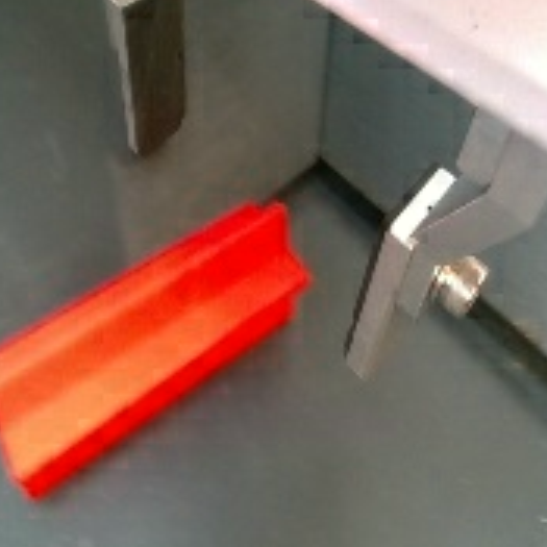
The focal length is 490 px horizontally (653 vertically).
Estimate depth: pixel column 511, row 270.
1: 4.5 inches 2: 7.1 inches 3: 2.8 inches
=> 2: 7.1 inches
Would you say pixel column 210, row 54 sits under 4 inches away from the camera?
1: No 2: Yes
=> 1: No
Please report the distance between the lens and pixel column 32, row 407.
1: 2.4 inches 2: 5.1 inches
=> 2: 5.1 inches
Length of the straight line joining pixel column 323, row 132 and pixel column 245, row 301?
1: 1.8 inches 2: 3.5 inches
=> 2: 3.5 inches
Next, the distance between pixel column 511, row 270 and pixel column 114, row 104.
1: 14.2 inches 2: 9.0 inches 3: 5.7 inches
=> 3: 5.7 inches
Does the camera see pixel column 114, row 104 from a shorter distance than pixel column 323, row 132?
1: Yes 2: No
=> 1: Yes
